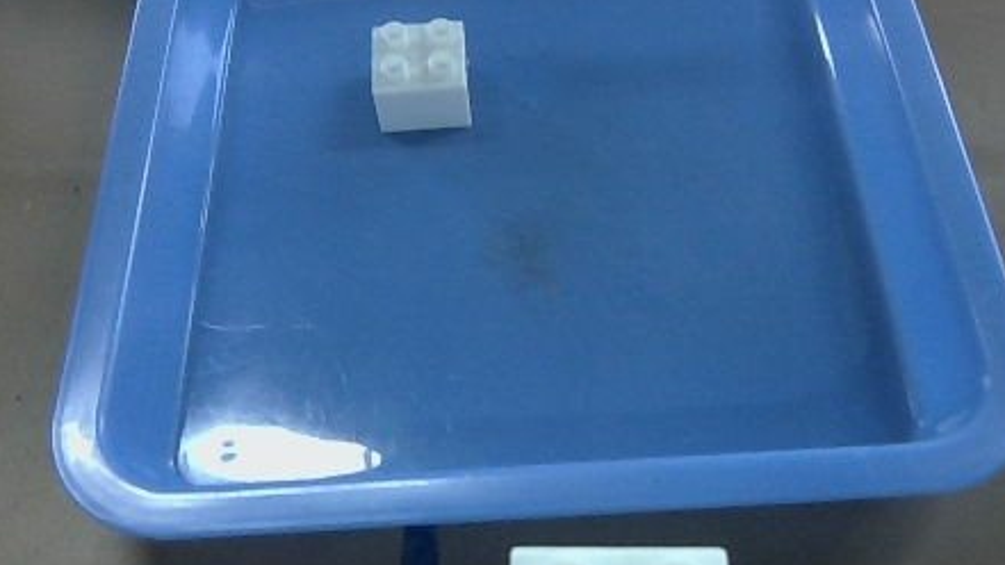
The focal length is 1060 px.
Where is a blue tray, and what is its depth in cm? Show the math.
Position in the image: (698, 274)
Endpoints: (103, 177), (956, 133)
Apparent span = √((956 - 103)² + (177 - 133)²) = 854 px
True span ≈ 26.4 cm
Distance from the camera = focal length · true span / apparent span = 1060 · 26.4 / 854 = 32.8 cm
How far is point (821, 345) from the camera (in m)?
0.323
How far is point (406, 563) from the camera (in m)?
0.292
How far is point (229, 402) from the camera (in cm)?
31.9
